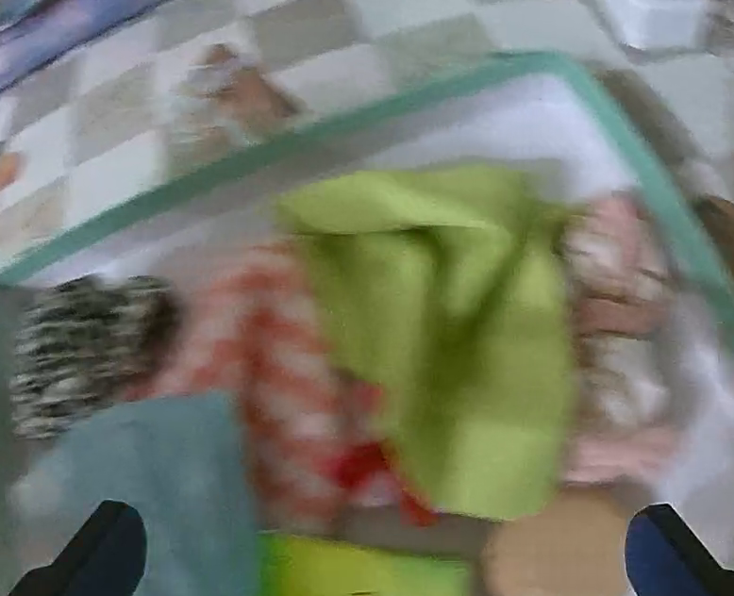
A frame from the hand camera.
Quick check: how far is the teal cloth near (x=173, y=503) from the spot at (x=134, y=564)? 6.9 cm
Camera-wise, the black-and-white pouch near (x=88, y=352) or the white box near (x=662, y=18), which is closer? The black-and-white pouch
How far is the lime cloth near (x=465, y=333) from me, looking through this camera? 19.4 cm
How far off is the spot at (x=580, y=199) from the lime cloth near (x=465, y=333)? 8.2 cm
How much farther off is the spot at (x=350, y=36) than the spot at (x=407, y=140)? 4.6 cm
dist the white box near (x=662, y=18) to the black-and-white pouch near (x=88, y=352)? 30.9 cm
